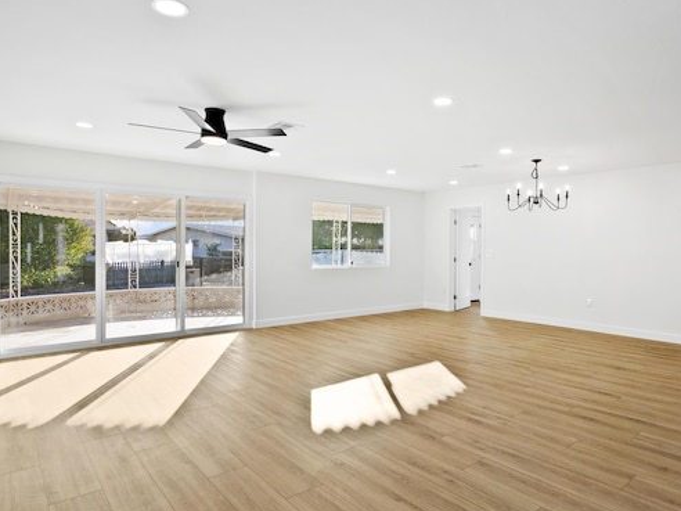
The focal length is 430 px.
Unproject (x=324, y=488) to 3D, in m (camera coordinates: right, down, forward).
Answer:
(-0.08, 1.27, 2.39)

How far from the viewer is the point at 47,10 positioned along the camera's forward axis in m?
2.43

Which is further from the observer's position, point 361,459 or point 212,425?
point 212,425

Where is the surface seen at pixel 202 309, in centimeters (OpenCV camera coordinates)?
(-208, 83, 683)

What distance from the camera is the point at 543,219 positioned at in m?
7.30

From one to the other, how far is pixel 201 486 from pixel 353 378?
83.7 inches

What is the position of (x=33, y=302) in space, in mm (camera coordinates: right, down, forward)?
(-3753, 582, 5690)

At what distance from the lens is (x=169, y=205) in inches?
257

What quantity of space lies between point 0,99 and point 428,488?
449 cm

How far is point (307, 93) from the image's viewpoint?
353cm

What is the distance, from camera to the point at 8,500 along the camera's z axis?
2386 millimetres

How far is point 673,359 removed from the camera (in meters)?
4.89

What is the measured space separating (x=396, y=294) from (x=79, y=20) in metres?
7.33

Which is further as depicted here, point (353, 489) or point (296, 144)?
point (296, 144)

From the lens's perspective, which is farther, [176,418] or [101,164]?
[101,164]

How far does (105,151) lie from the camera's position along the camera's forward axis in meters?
5.85

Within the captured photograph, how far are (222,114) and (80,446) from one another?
2767 millimetres

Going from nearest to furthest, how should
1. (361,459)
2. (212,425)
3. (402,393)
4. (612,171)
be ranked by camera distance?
(361,459)
(212,425)
(402,393)
(612,171)

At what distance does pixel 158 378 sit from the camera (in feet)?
14.6

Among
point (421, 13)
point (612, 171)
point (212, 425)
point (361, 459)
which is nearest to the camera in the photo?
point (421, 13)

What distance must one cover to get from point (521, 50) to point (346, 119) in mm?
1883

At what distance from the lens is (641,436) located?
113 inches

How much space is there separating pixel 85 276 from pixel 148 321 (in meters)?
1.03
